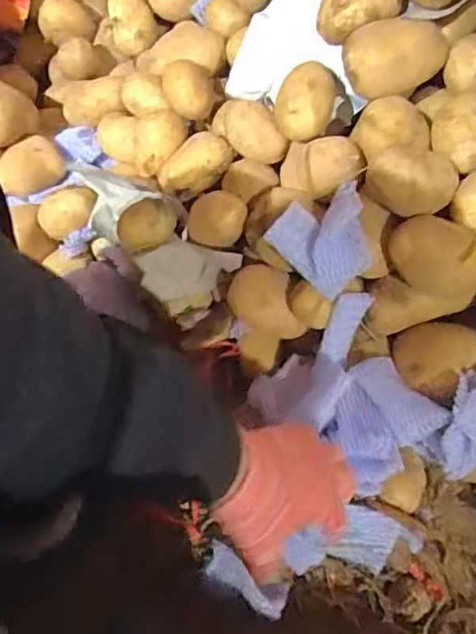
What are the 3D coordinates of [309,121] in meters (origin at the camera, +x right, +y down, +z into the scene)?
(0.073, -0.199, 0.589)

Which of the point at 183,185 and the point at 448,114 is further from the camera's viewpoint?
the point at 183,185

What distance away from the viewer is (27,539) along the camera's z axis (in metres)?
0.513

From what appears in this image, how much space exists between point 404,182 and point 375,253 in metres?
0.076

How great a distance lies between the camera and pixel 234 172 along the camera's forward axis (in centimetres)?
67.4

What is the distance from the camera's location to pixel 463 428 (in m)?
0.572

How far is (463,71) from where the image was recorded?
597mm

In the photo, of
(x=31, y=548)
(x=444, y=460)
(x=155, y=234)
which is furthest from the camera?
(x=155, y=234)

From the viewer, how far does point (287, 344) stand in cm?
65.0

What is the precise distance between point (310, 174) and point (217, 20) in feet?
0.938

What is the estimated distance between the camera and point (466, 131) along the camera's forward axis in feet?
1.854

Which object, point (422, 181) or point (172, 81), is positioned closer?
point (422, 181)

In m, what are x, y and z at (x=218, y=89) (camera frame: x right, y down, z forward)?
(-0.024, -0.282, 0.718)

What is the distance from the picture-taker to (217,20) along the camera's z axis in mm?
732

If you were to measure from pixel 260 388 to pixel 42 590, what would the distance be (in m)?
0.275

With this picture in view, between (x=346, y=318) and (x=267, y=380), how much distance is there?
0.360 feet

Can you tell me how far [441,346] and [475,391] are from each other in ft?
0.186

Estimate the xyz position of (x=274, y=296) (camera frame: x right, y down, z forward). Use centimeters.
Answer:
(3.9, -2.2, 62.1)

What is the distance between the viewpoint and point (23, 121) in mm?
763

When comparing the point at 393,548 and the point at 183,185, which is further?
the point at 183,185

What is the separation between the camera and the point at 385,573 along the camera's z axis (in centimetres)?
58.0

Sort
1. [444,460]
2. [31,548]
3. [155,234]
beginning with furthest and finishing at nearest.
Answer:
[155,234], [444,460], [31,548]

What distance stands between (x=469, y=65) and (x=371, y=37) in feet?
0.367
